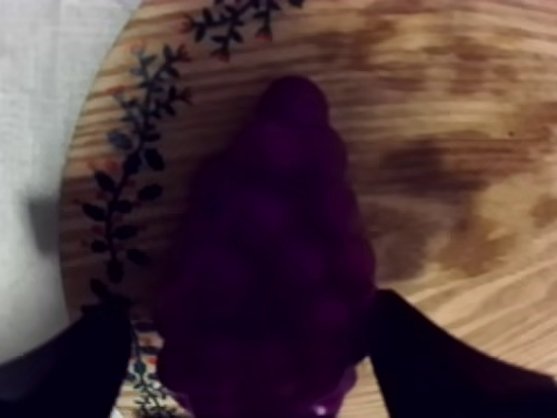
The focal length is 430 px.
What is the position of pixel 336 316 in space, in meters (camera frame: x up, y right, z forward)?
(-0.026, 0.014, 0.104)

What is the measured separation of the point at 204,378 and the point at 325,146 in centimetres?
6.7

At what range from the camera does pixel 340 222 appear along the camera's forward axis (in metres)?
0.107

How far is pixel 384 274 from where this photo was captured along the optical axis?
0.513 feet

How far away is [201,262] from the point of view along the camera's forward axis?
0.103 meters

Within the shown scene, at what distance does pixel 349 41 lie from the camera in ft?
0.395

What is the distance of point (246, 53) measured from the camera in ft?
0.383

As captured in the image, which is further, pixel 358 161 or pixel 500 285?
pixel 500 285

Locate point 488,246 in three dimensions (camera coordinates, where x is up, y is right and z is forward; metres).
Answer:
(-0.015, 0.084, 0.158)

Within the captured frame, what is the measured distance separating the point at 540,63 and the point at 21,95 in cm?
17.7

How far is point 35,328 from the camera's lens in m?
0.148

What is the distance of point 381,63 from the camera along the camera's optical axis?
4.92 inches

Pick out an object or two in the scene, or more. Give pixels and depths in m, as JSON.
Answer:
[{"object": "round wooden board", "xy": [483, 123], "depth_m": 0.138}]

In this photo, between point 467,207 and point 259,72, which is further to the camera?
point 467,207

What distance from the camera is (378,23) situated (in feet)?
0.390

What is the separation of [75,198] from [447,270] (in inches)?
5.41

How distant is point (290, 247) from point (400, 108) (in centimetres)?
6.3

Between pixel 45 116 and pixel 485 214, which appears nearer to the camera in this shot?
pixel 45 116
